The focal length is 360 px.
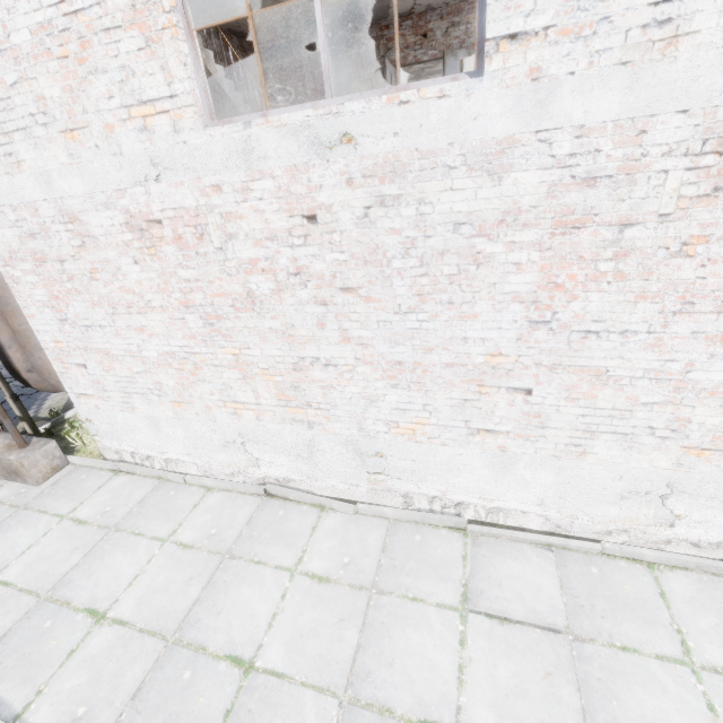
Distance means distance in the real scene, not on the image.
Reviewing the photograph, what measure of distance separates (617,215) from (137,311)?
17.8ft

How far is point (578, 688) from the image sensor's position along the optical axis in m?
3.21

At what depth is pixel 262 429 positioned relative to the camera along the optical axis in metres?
5.22

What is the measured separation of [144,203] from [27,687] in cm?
517

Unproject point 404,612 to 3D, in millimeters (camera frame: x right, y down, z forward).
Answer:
(470, 2719, 3910)

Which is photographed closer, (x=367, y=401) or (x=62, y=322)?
(x=367, y=401)

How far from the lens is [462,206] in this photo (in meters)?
3.17

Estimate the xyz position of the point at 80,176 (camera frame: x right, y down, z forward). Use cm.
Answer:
(-321, -211, 413)

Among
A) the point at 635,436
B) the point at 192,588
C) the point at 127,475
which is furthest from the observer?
the point at 127,475

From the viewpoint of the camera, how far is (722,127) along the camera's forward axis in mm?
2492

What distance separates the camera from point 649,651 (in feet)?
11.1

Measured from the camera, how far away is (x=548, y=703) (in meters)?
3.12

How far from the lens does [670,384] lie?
3.36 m

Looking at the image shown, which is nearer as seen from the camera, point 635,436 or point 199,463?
point 635,436

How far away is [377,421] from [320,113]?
3.29 metres

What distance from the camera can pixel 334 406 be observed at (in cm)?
463

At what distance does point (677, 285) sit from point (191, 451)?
651 cm

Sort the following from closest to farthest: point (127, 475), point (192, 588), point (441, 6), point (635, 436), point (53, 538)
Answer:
point (635, 436), point (192, 588), point (53, 538), point (127, 475), point (441, 6)

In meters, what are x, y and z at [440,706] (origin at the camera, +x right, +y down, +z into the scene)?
(0.69, 3.05, 3.20)

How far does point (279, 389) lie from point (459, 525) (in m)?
2.96

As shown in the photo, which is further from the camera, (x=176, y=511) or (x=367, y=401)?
(x=176, y=511)

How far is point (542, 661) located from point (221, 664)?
3.13 m

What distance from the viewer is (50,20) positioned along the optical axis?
344 cm
